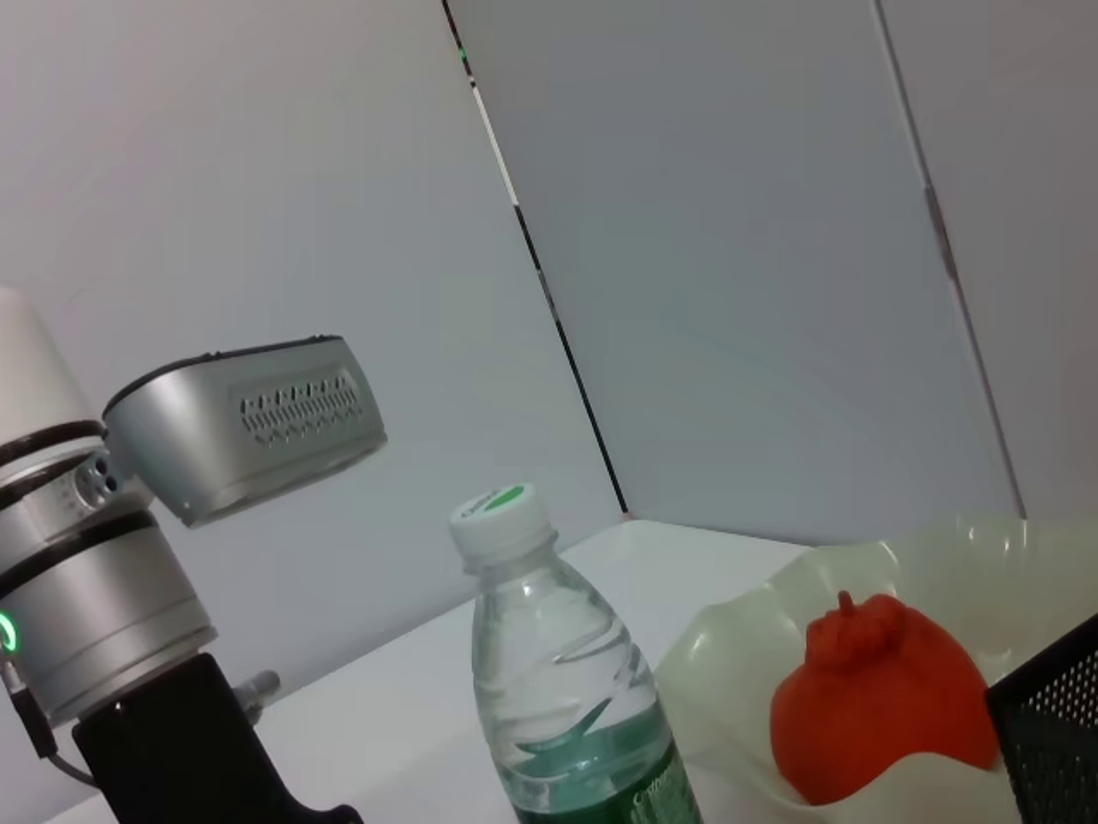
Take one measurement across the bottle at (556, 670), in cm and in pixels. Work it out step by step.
True size ≈ 5.6 cm
Opposite edges: (475, 700), (635, 643)
Size in pixels = sqrt((635 - 475)^2 + (700 - 643)^2) = 170 px
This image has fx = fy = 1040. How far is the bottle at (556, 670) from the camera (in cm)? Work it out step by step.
Distance = focal length * true size / size in pixels = 1040 * 5.6 / 170 = 34.3 cm
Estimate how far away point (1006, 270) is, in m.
0.50
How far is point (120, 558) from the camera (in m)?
0.31
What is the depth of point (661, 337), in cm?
76.4
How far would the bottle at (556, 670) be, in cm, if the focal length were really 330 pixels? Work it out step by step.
Distance = focal length * true size / size in pixels = 330 * 5.6 / 170 = 10.9 cm
